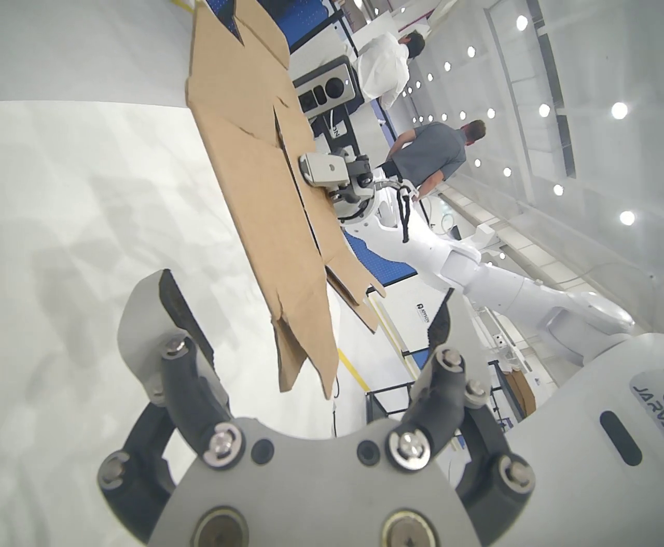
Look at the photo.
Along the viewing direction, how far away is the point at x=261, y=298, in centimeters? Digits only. 41.2
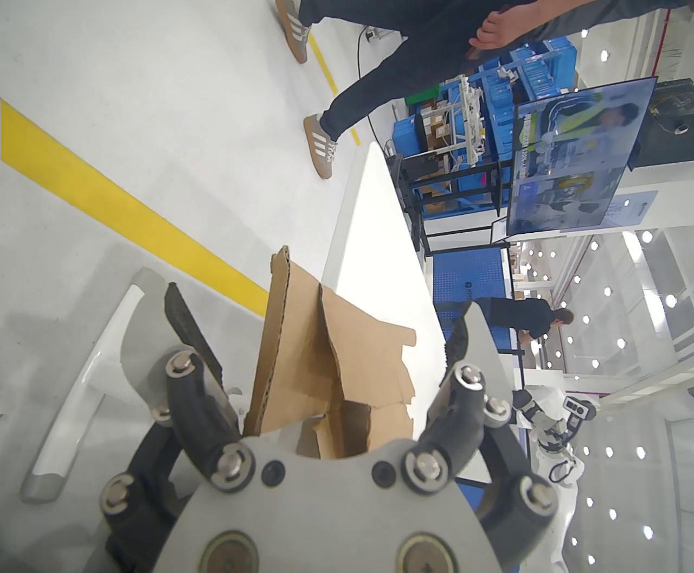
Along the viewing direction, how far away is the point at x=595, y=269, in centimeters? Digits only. 428.8
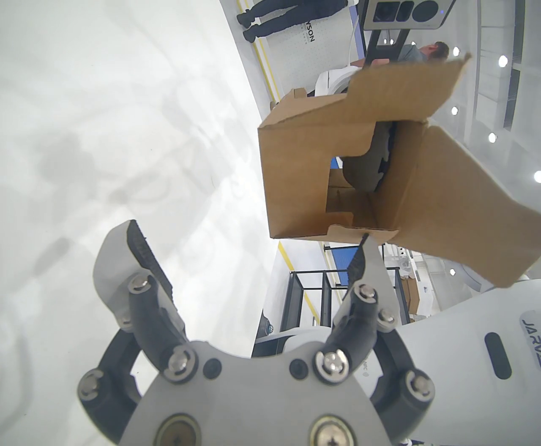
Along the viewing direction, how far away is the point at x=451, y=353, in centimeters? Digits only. 31.3
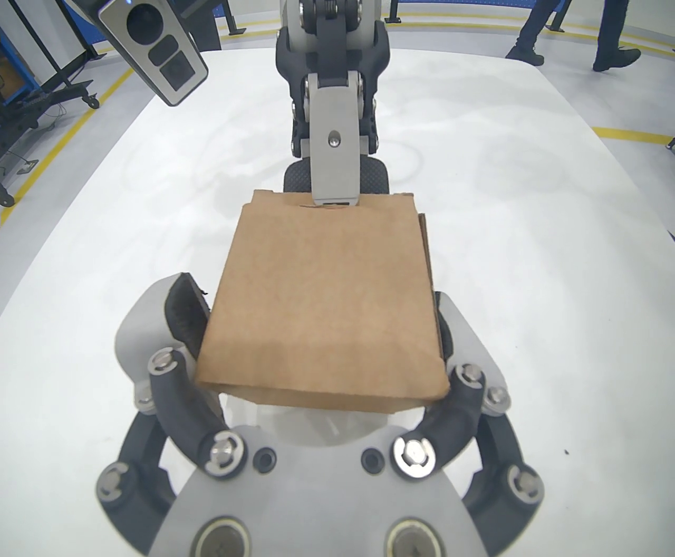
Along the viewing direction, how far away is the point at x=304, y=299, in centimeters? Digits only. 9.0
